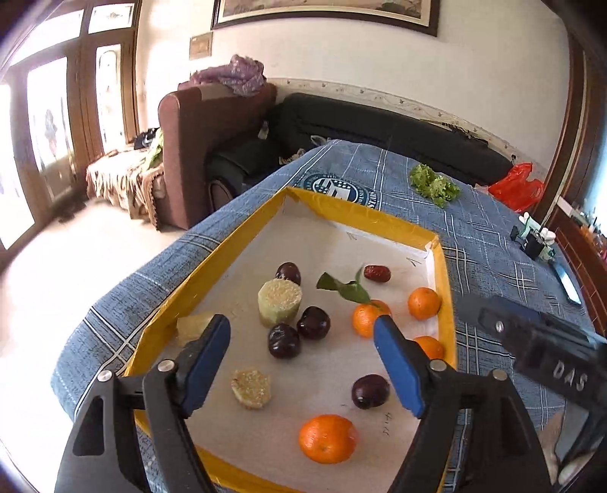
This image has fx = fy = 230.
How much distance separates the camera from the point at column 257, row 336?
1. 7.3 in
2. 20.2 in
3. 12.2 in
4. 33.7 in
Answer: 1
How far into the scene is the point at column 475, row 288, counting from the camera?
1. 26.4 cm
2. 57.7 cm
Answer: 1
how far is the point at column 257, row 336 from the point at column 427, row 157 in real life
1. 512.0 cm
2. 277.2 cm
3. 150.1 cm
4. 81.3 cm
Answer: 3
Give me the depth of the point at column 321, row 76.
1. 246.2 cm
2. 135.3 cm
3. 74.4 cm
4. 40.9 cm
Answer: 2
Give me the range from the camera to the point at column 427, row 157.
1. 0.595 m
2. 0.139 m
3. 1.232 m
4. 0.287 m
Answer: 3
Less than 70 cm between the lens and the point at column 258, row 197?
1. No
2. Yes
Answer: 2
